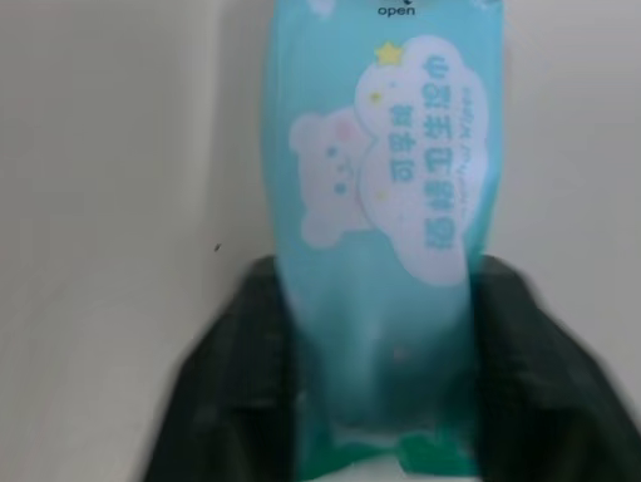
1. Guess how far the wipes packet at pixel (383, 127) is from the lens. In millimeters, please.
77 millimetres
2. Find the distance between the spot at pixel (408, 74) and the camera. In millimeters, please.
79 millimetres
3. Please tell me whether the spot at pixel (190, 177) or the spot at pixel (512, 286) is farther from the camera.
the spot at pixel (190, 177)
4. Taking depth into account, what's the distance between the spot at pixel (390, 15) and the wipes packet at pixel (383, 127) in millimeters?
21 millimetres
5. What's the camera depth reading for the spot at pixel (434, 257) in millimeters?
74 millimetres
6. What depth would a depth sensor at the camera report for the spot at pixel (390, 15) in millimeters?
82 millimetres
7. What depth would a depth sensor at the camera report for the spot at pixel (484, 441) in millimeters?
72 millimetres
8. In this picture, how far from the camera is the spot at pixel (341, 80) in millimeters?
79 millimetres
